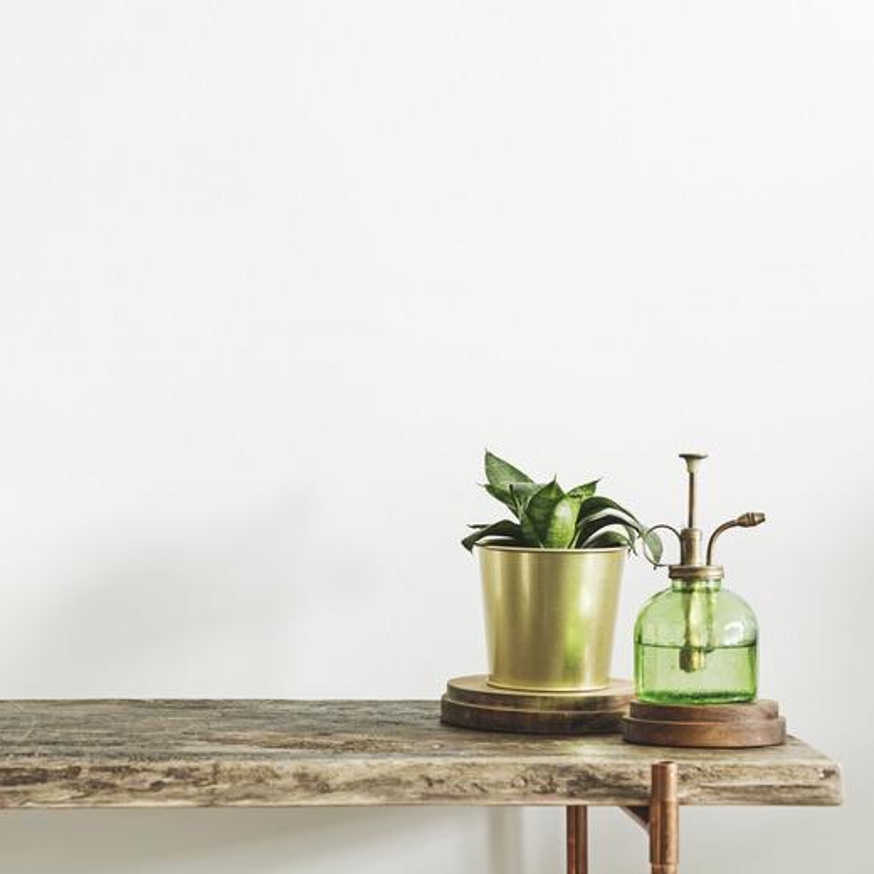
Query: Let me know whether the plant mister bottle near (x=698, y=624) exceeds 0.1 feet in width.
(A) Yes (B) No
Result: (A)
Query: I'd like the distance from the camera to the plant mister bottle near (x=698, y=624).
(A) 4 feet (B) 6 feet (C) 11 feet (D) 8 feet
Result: (B)
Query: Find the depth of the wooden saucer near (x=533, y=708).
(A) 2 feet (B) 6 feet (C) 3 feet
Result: (B)
